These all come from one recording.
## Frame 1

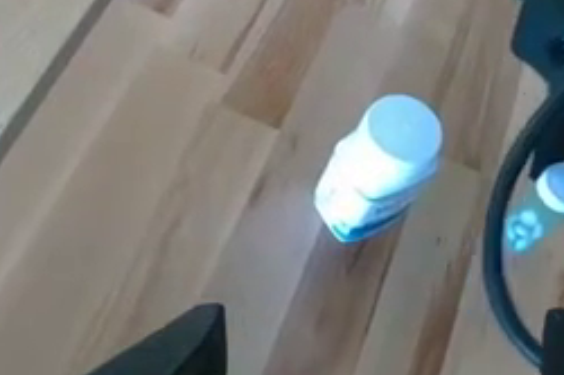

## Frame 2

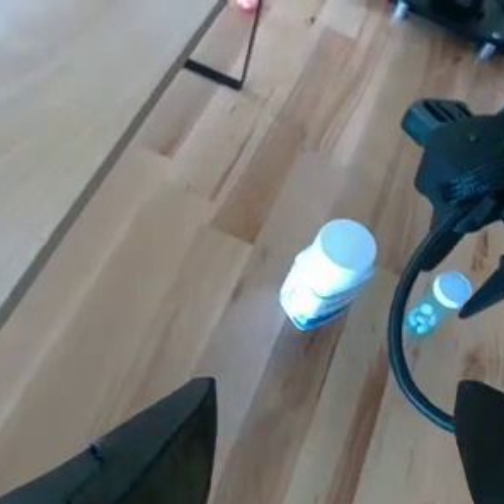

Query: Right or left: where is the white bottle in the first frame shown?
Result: right
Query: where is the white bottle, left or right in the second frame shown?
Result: right
